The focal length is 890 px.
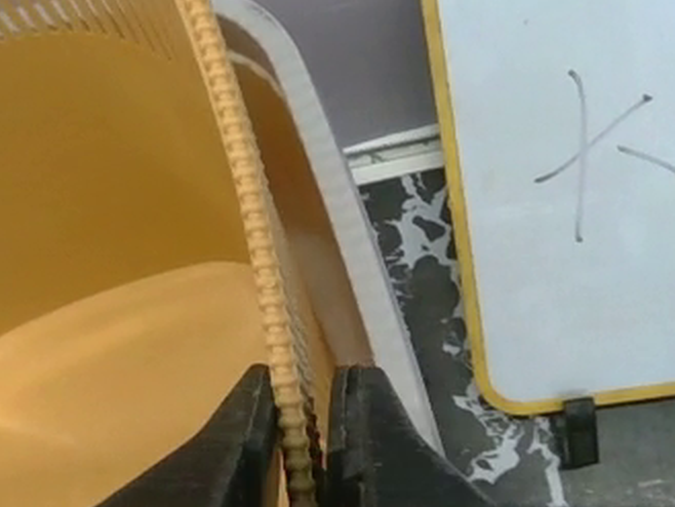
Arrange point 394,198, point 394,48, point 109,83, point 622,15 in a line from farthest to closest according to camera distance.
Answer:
point 394,198 → point 394,48 → point 622,15 → point 109,83

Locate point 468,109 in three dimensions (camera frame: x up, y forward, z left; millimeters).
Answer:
(57, 353, -52)

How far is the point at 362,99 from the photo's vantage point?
440 mm

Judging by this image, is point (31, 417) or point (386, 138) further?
point (386, 138)

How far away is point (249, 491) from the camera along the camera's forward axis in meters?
0.093

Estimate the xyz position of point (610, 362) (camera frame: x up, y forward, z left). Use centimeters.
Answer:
(-4.7, 37.8, -11.7)

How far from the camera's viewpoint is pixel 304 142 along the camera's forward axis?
0.843 ft

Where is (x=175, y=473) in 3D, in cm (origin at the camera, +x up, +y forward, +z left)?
(-2.3, 9.4, 1.7)

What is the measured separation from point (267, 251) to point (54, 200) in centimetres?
19.6

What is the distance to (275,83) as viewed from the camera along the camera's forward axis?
0.264 metres

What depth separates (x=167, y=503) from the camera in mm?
84

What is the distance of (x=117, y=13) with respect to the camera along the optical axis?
23.2 centimetres

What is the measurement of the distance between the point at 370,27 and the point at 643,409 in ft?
0.698

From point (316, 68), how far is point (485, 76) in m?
0.092

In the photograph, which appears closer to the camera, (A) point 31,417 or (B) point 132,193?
(B) point 132,193

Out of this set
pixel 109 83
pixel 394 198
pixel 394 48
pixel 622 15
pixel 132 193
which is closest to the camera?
pixel 109 83

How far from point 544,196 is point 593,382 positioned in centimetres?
8.6

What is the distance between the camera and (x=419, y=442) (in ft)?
0.343

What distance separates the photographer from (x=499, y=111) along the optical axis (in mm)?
353

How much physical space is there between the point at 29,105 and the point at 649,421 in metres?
0.297

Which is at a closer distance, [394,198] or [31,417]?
[31,417]

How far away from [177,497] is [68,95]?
0.206 meters

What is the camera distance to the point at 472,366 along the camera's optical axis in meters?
0.385
